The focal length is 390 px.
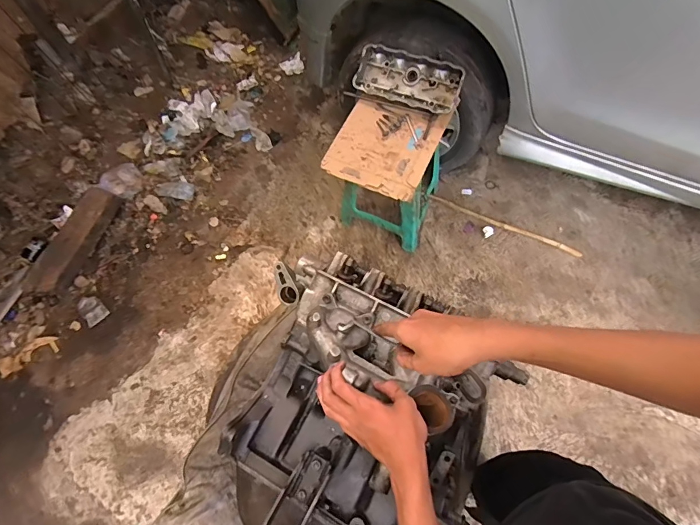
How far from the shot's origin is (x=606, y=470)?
121.6 centimetres

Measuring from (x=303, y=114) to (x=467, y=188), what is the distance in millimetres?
784

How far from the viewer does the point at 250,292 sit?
1490mm

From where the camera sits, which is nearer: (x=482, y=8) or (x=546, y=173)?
(x=482, y=8)

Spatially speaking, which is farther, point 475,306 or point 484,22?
point 475,306

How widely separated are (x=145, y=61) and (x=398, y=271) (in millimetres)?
1362

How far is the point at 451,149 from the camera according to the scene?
142.0 centimetres

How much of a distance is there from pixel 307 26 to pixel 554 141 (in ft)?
2.848

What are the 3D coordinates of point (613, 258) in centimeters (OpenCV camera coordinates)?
(99.3, -1.4, 149.0)

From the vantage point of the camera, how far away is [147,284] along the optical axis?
148.9 cm

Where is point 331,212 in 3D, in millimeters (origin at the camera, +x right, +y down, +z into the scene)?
(-74, -206, 1613)

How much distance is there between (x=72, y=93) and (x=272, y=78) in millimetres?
779

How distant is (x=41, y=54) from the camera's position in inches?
52.29

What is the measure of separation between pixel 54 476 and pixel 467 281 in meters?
1.514

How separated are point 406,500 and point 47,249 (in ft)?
5.108

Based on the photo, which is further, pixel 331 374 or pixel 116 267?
pixel 116 267

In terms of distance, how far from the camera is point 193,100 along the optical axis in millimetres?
1693

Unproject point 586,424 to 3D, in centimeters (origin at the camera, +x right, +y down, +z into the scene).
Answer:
(76.2, 52.2, 127.3)

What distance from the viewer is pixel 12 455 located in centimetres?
127.0

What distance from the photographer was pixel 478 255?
1.511m

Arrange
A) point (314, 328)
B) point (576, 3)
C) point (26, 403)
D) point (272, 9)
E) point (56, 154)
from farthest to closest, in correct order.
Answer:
point (272, 9), point (56, 154), point (26, 403), point (576, 3), point (314, 328)

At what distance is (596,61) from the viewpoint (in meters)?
1.011

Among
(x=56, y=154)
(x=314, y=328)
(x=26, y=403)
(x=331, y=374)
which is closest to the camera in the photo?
(x=331, y=374)
